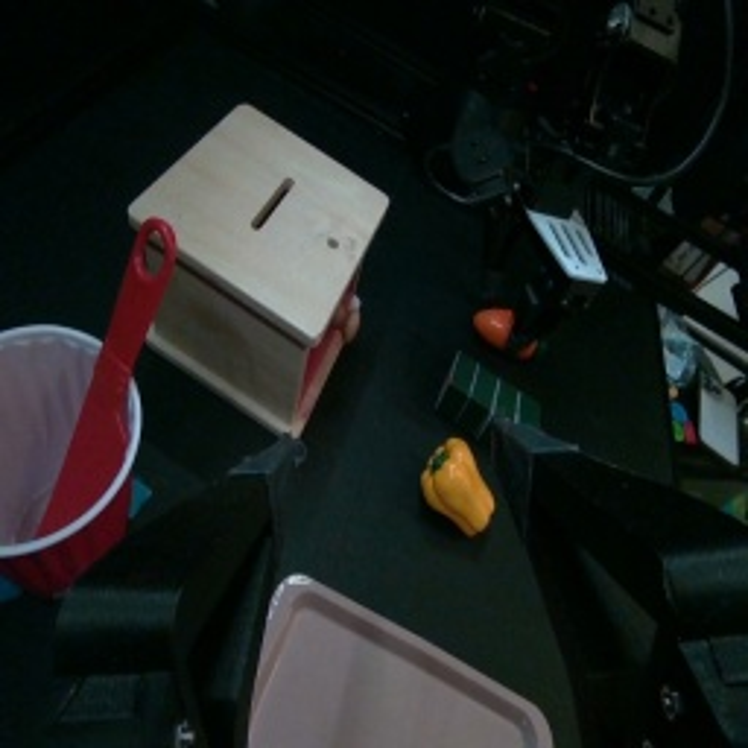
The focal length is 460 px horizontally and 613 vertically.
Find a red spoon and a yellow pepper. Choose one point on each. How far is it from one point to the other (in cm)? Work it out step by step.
Red spoon: at (97, 448), depth ≈ 25.7 cm
Yellow pepper: at (454, 483), depth ≈ 38.2 cm
Difference in the image plane ≈ 22.5 cm
Depth difference = 38.2 − 25.7 = 12.5 cm
Total distance = √(difference in the image plane² + depth difference²) = √(22.5² + 12.5²) = 25.7 cm
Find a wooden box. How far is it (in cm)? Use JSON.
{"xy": [273, 235], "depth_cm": 36.1}
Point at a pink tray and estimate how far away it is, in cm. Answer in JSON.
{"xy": [334, 670], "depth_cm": 32.8}
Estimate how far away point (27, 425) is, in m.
0.285
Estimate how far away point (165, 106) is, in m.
0.564
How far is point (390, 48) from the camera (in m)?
0.744
